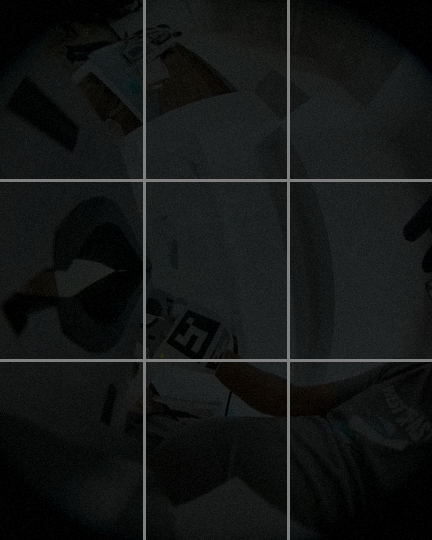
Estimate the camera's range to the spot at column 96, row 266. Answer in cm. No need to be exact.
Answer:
Approx. 23 centimetres
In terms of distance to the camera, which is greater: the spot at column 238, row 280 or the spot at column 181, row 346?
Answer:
The spot at column 238, row 280
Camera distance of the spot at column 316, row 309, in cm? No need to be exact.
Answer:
Approx. 60 centimetres
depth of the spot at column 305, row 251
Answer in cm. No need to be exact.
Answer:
Approx. 58 centimetres
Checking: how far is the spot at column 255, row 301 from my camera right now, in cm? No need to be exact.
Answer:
Approx. 66 centimetres
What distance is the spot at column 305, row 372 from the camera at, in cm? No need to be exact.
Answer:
Approx. 64 centimetres
